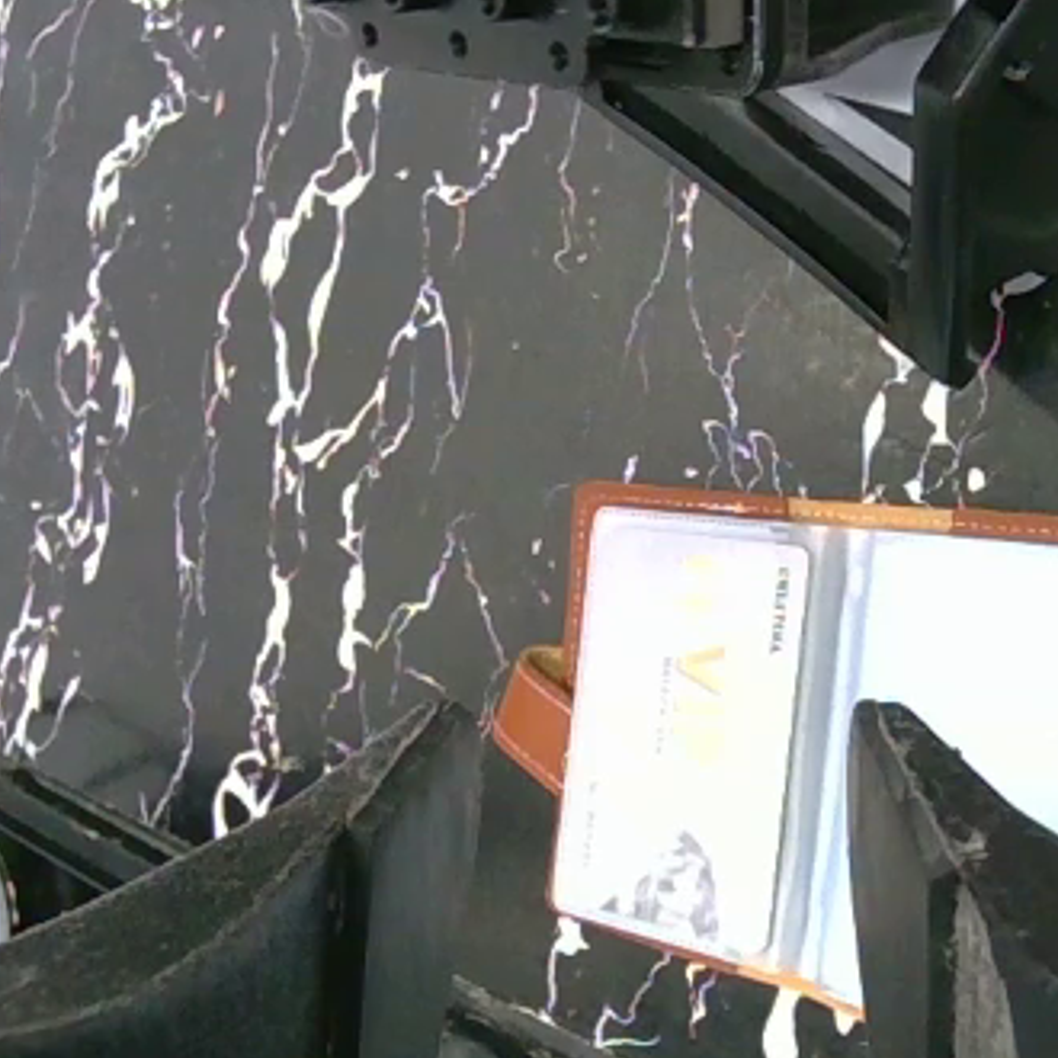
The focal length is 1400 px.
The estimate for the length of the white VIP card is 0.092 metres.
